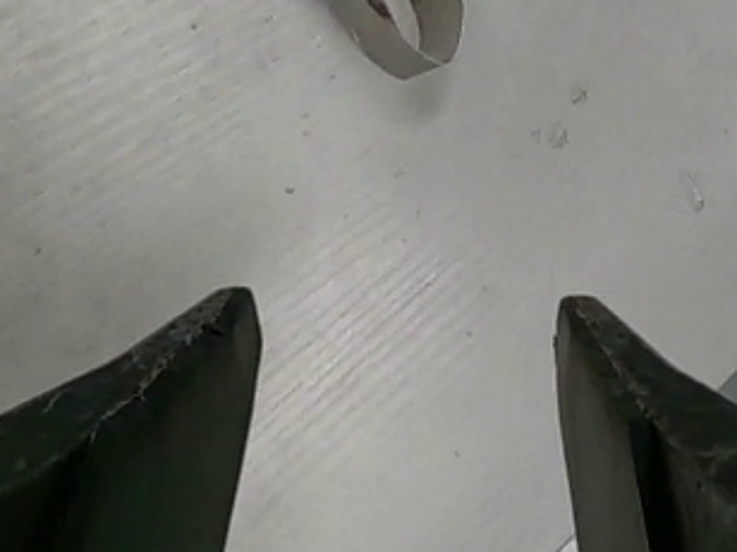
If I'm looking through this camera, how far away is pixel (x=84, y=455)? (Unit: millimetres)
87mm
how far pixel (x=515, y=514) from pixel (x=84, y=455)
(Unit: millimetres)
210mm
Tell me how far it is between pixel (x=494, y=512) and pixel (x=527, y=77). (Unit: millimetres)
129mm
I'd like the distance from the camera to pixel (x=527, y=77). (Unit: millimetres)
278mm
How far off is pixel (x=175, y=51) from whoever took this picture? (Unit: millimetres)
244mm
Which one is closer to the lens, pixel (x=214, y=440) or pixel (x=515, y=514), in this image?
pixel (x=214, y=440)
